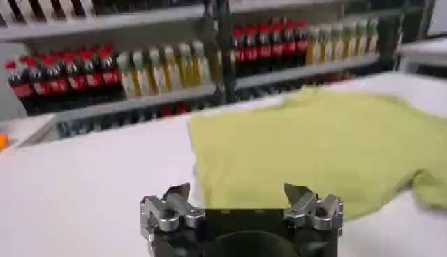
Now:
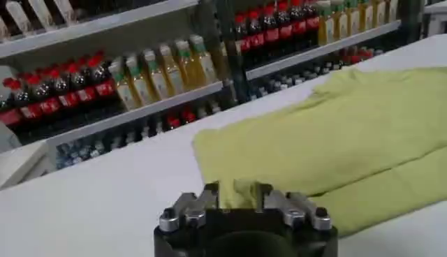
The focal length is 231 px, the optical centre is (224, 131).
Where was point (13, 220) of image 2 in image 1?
[35, 166]
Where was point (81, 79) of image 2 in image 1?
[90, 66]
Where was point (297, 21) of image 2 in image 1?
[288, 42]
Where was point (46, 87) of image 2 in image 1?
[58, 68]
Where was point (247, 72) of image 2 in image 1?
[238, 80]
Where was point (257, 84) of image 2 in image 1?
[248, 92]
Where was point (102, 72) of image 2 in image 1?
[110, 62]
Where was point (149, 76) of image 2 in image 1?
[151, 71]
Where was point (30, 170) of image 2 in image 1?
[42, 135]
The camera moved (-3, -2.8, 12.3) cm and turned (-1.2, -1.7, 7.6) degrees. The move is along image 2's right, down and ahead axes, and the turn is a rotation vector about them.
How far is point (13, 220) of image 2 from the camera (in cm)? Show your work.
In image 1: (35, 166)
Lens distortion: small
Corrected for the turn = (35, 166) rotated by (1.2, 1.7, -7.6) degrees = (53, 184)
Disparity in x = 53 − 13 = 40 px
Pixels from centre = 53 − 224 = -171 px
Depth = (focal length × move right − pixels from centre × move ahead) ÷ disparity = (231 × (-3) − (-171) × 12.3) ÷ 40 = (-693 − (-2103.3)) ÷ 40 = 1410.3 ÷ 40 = 35.3 cm
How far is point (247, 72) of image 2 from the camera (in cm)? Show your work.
In image 1: (238, 80)
Lens distortion: small
Corrected for the turn = (238, 80) rotated by (1.2, 1.7, -7.6) degrees = (238, 73)
Disparity in x = 238 − 247 = -9 px, too small to triangulate
Depth by eye ≈ 102.4 cm
